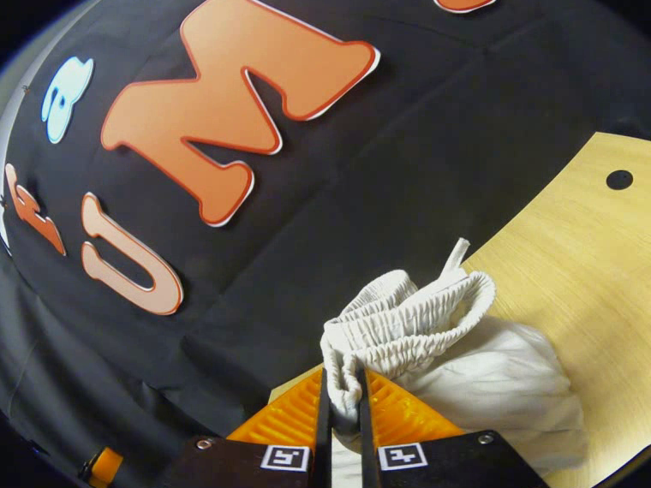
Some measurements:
The spot at column 155, row 240 sits 446 mm from the camera.
The spot at column 196, row 252 sits 459 mm from the camera.
The spot at column 534, row 232 appears at a camera distance of 310 mm.
